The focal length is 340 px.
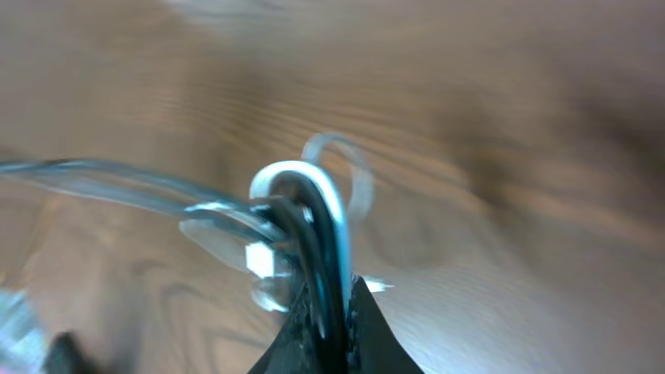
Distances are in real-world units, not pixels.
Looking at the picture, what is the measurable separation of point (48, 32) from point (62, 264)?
1.713 ft

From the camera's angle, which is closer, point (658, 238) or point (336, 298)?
point (336, 298)

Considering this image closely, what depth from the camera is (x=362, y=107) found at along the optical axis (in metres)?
0.343

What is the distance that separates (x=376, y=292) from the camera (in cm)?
28.0

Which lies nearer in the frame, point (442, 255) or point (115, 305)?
point (442, 255)

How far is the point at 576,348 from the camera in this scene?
0.652 ft

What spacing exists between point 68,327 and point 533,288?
734 mm

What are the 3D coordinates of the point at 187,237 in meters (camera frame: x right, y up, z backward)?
(-0.193, -0.071, -0.458)

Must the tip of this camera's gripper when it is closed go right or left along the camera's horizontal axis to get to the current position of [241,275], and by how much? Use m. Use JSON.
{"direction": "left", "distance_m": 0.098}

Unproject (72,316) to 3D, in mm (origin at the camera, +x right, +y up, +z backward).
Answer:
(-463, -236, -601)

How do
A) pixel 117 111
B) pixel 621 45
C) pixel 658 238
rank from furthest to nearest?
pixel 117 111 → pixel 621 45 → pixel 658 238

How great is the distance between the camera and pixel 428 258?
0.263 m

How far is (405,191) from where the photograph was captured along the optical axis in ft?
0.951

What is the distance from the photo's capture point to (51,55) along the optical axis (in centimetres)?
77.0

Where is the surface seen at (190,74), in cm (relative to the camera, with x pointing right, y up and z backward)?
(-24.2, 19.4, -58.5)

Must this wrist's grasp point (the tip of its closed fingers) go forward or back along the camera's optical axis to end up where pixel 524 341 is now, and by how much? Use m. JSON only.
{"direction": "forward", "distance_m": 0.119}

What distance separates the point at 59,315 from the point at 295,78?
63.9 cm

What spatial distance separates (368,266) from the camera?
0.291 meters

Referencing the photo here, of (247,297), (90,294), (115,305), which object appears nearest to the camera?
(247,297)

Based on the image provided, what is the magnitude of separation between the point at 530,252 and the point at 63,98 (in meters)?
0.997

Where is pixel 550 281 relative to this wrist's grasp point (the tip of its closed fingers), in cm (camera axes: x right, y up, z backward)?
(14.2, -2.7, -12.0)

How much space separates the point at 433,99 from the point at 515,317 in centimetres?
18.4

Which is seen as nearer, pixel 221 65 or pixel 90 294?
pixel 221 65

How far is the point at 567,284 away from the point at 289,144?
288 millimetres

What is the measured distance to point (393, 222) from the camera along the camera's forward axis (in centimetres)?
28.9

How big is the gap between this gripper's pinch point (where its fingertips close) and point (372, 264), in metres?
0.201

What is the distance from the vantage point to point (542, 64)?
253mm
